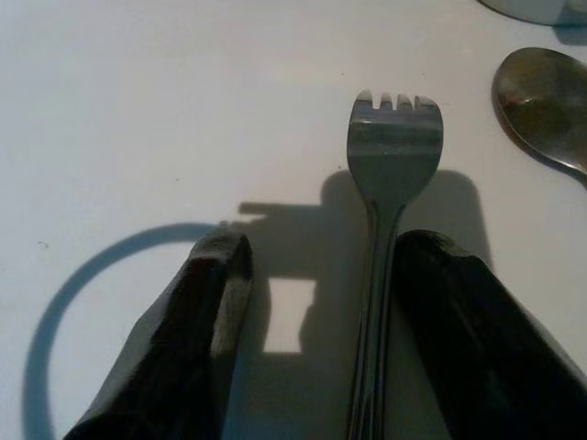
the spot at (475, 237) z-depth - 11.3 centimeters
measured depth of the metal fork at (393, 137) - 11.6 centimeters
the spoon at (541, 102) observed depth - 13.5 centimeters
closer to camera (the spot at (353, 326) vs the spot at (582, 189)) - the spot at (353, 326)
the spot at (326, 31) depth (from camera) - 16.0 centimeters
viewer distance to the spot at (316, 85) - 13.8 centimeters
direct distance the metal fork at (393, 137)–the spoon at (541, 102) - 6.5 centimeters
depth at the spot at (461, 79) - 14.1 centimeters
